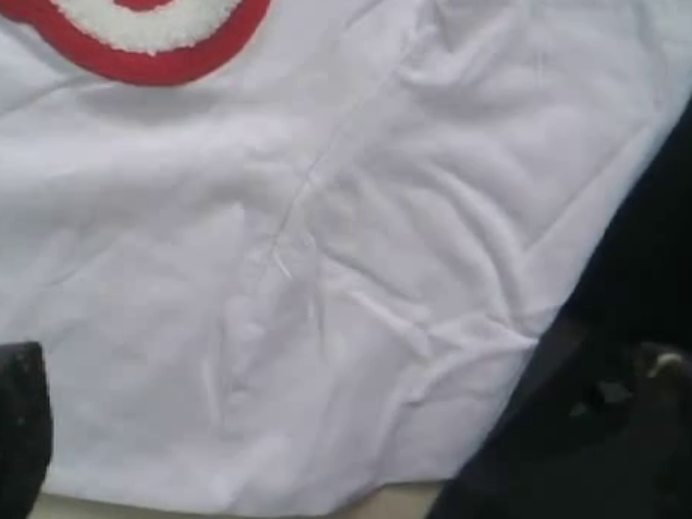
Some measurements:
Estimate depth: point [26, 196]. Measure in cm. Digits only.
25.6

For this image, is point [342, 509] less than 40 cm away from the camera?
yes

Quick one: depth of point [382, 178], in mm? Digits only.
270

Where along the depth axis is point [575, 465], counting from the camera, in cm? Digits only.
29.7

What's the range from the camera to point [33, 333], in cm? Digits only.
26.6

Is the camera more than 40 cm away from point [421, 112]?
no

